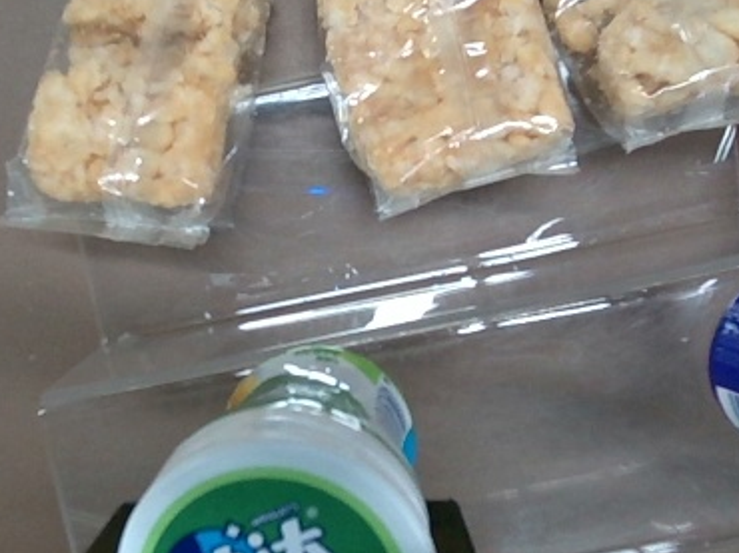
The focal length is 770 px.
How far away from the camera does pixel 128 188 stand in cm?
23.0

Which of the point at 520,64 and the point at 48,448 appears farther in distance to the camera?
the point at 48,448

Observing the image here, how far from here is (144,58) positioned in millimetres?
242

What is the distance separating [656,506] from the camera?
0.304 meters

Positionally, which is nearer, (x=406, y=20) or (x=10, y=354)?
(x=406, y=20)

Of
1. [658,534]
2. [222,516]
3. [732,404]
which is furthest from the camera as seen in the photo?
[658,534]

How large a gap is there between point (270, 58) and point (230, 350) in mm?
110

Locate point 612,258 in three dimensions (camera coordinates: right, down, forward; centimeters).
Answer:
(9.1, -0.7, 29.3)

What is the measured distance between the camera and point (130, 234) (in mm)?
233

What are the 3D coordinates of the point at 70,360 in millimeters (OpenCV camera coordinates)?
(-115, 32, 291)

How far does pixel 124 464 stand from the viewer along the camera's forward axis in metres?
0.295

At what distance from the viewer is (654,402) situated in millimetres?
299

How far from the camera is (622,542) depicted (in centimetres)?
30.5

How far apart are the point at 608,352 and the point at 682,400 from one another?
0.114ft

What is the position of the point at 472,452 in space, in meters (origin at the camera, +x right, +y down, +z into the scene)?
(0.039, 0.068, 0.299)

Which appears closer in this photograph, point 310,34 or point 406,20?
point 406,20

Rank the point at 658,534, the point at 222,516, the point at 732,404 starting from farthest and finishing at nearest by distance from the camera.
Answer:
the point at 658,534 → the point at 732,404 → the point at 222,516

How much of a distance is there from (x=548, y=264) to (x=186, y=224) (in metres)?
0.137

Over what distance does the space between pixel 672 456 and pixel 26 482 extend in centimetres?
25.1

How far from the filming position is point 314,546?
12.4 cm

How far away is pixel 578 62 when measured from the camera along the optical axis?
255 mm

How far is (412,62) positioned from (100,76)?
3.91 inches

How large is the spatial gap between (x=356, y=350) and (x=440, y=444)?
49 millimetres
